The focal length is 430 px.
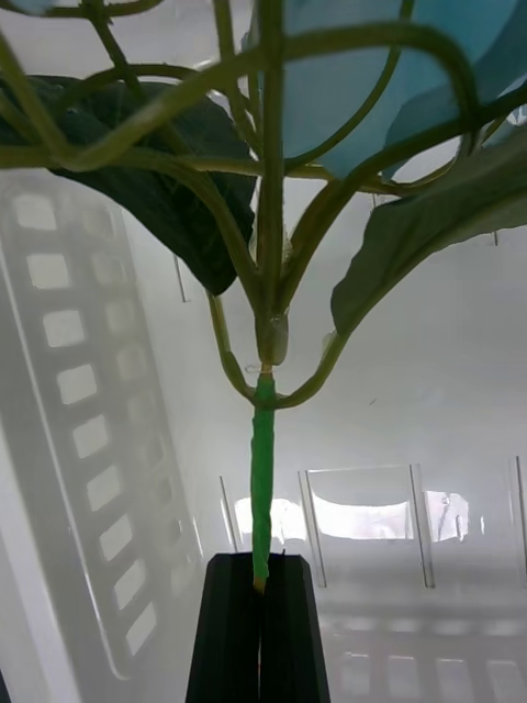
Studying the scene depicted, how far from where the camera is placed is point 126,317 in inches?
8.99

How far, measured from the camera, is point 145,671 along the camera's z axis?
0.21m

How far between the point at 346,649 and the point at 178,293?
0.738 feet

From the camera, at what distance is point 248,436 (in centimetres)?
24.3

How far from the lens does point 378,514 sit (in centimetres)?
23.4

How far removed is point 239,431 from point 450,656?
0.17 m

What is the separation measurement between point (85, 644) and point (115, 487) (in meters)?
0.06

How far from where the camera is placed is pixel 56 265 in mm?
187

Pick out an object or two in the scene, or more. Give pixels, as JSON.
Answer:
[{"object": "blue flower", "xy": [329, 97]}]

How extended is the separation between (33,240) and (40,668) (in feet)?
0.58

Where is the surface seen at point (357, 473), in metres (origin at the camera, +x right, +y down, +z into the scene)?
(0.052, 0.066, 0.233)

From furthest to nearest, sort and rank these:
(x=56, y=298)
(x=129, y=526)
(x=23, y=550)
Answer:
(x=129, y=526) → (x=56, y=298) → (x=23, y=550)

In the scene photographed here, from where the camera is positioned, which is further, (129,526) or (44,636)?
(129,526)

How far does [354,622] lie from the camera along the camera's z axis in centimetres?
24.9

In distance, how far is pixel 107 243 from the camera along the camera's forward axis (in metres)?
0.22

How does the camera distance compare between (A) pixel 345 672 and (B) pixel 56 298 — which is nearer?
(B) pixel 56 298

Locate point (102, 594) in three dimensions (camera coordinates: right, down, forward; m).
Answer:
(-0.070, 0.108, 0.190)

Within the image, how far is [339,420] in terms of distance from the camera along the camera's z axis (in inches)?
9.02
